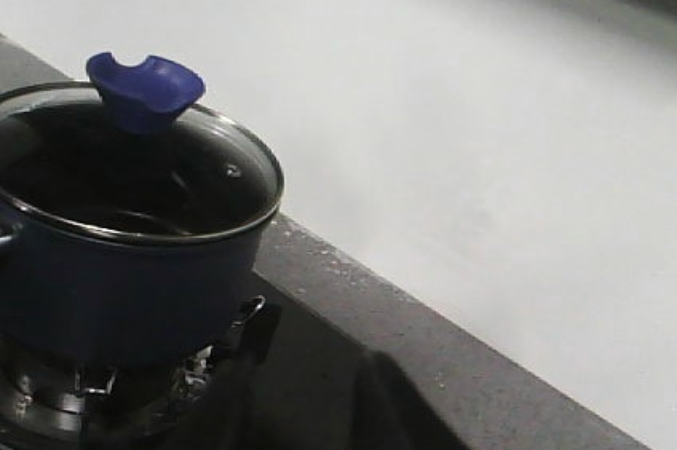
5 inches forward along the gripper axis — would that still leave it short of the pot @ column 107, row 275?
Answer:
yep
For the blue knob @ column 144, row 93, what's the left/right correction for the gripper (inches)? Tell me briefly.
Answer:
Should be 3.3 inches to the left.
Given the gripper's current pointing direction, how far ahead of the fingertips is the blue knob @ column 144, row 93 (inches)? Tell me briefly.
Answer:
I'd say 11.4 inches.
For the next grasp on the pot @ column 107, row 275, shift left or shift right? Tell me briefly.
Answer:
Left, I think.
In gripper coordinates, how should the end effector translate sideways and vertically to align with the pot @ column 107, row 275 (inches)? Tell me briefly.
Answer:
You'd move 3.7 inches to the left and 3.5 inches down.
